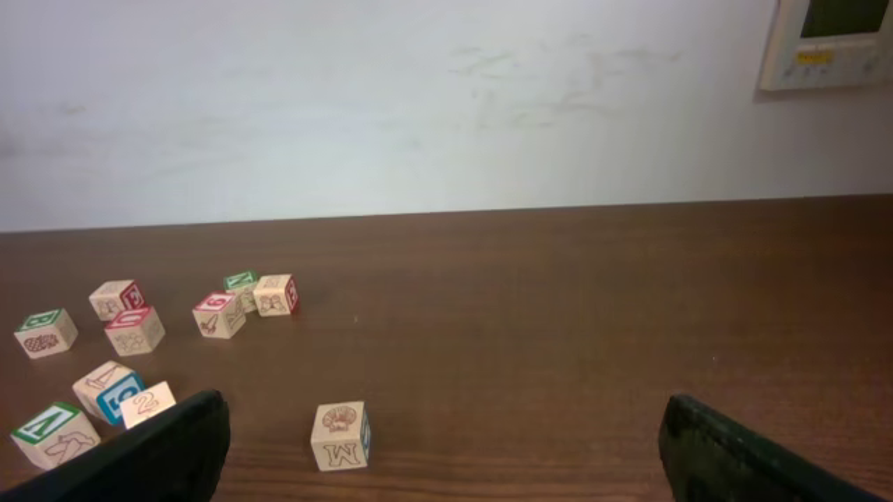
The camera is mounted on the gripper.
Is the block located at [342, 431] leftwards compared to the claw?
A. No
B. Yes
B
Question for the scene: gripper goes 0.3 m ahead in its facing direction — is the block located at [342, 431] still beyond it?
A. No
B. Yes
A
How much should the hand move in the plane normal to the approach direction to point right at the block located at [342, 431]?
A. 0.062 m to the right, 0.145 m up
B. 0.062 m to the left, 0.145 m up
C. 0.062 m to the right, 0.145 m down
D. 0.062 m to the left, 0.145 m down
D
